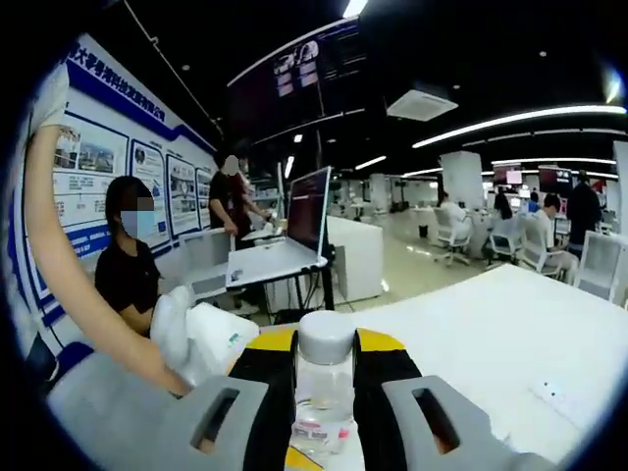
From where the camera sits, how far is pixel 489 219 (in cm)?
231.1

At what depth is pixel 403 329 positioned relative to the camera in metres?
0.438

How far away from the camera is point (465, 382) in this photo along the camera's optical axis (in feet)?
0.755

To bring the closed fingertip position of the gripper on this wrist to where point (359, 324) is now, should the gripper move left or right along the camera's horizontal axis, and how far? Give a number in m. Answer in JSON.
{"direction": "right", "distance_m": 0.081}

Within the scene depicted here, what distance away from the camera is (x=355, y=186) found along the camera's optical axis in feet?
16.603

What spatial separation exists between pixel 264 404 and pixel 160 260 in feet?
8.114

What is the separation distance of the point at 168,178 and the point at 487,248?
4.415m

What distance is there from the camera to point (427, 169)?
4781mm

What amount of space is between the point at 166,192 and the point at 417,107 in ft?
12.108

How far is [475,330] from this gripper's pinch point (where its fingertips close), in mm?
450

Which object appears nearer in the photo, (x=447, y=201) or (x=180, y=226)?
(x=180, y=226)

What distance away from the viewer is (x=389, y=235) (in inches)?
198.71

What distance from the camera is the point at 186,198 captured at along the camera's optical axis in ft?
8.658

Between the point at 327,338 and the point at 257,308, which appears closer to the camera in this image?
the point at 327,338

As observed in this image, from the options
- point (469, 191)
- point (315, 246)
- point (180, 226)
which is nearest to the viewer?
point (315, 246)

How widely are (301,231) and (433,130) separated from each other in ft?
15.560

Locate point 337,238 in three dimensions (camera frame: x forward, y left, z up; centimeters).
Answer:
(192.9, -13.1, 0.3)

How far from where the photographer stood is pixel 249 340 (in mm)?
129

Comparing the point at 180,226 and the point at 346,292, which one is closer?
the point at 346,292

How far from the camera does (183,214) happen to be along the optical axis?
252.6 cm

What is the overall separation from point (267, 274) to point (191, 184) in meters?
3.244

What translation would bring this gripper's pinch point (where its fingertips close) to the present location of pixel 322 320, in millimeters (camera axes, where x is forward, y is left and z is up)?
(-14, 12, 8)

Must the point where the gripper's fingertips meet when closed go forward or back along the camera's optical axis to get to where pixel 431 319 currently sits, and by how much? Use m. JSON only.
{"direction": "forward", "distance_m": 0.325}

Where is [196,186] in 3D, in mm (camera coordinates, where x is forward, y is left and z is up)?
(3050, 2198, 911)

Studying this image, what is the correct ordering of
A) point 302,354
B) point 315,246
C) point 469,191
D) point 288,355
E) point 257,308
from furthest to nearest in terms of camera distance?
1. point 469,191
2. point 257,308
3. point 315,246
4. point 302,354
5. point 288,355

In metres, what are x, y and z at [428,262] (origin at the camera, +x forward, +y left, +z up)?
(3.045, -1.706, -0.377)

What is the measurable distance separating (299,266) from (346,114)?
0.408 m
